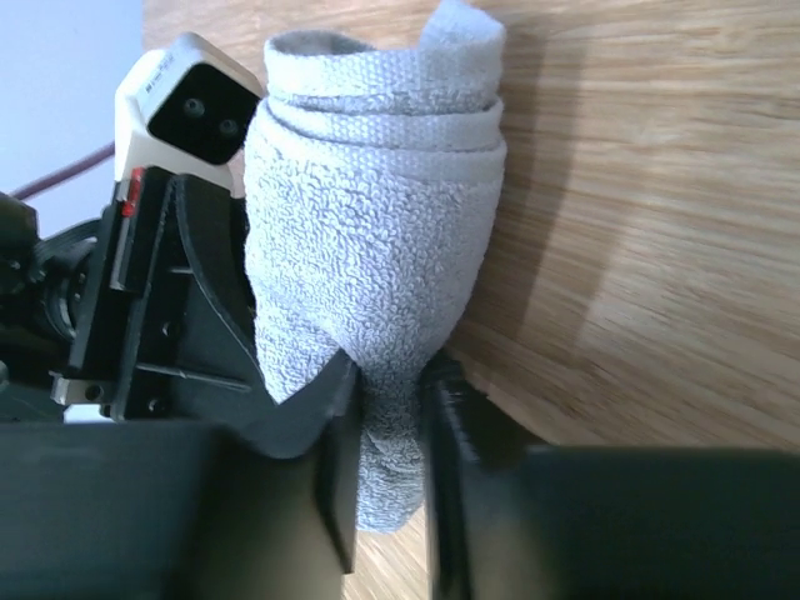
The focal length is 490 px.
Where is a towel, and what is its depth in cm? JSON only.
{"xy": [376, 146], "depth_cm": 10.3}
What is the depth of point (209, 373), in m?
0.182
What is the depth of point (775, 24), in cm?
8.7
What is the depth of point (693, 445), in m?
0.101
